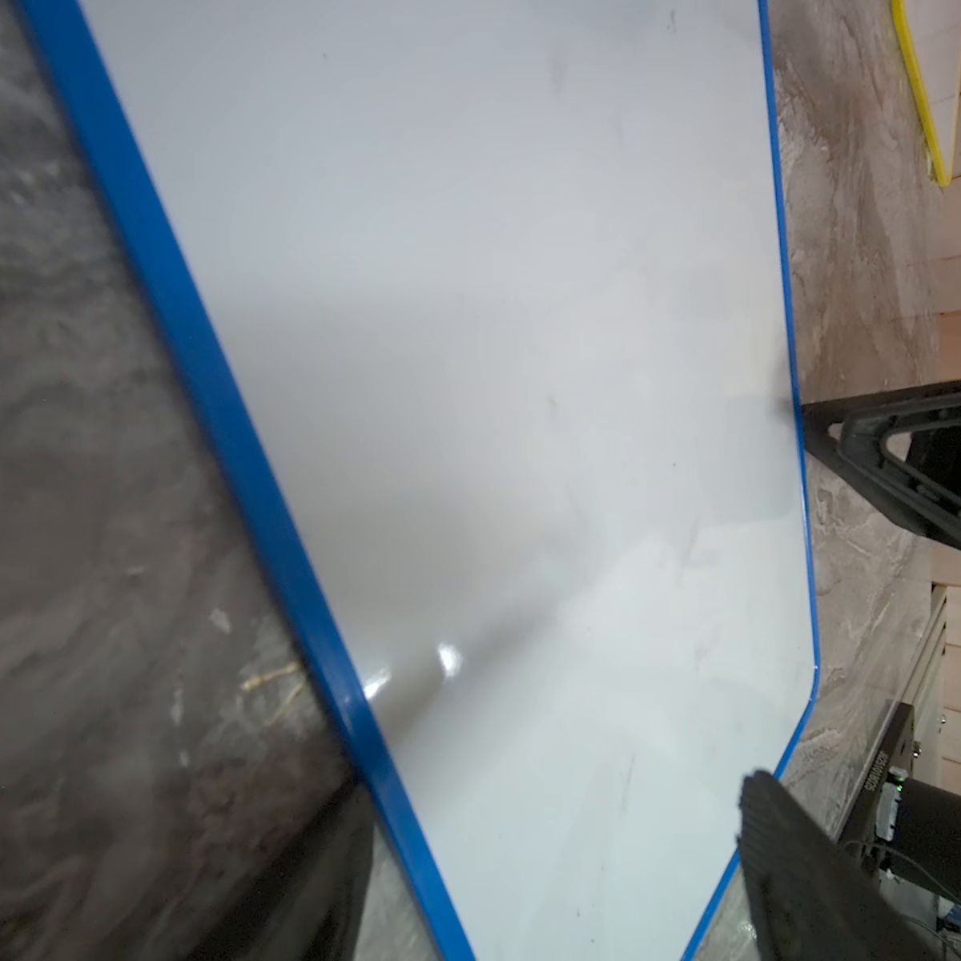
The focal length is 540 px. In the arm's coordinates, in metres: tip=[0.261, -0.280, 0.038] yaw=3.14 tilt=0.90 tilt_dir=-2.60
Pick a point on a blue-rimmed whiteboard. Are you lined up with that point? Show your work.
Blue-rimmed whiteboard: pixel (450, 215)
Spot straight below the gripper: (464, 743)
Error right in the picture ≈ -0.005 m
Error up in the picture ≈ 0.099 m
Picture right, in the arm's axes = (cos(yaw), sin(yaw)) = (cos(3.14), sin(3.14)) = (-1.000, 0.002)
Picture up, in the arm's axes = (-sin(yaw), cos(yaw)) = (-0.002, -1.000)
Move = error right × picture right + error up × picture up = -0.005 × (-1.000, 0.002) + 0.099 × (-0.002, -1.000) = (0.005, -0.099) m
Target = tip + move = (0.261, -0.280) + (0.005, -0.099) = (0.266, -0.379) m
Length of the move = √(0.005² + (-0.099)²) = 0.099 m
Lined up (within 0.02 m)? 0.099 ≥ 0.02, so no
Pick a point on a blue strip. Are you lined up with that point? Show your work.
Blue strip: pixel (279, 532)
Spot straight below the gripper: (464, 743)
Error right in the picture ≈ -0.035 m
Error up in the picture ≈ 0.046 m
Picture right, in the arm's axes = (cos(yaw), sin(yaw)) = (cos(3.14), sin(3.14)) = (-1.000, 0.002)
Picture up, in the arm's axes = (-sin(yaw), cos(yaw)) = (-0.002, -1.000)
Move = error right × picture right + error up × picture up = -0.035 × (-1.000, 0.002) + 0.046 × (-0.002, -1.000) = (0.035, -0.046) m
Target = tip + move = (0.261, -0.280) + (0.035, -0.046) = (0.296, -0.326) m
Length of the move = √(0.035² + (-0.046)²) = 0.058 m
Lined up (within 0.02 m)? 0.058 ≥ 0.02, so no
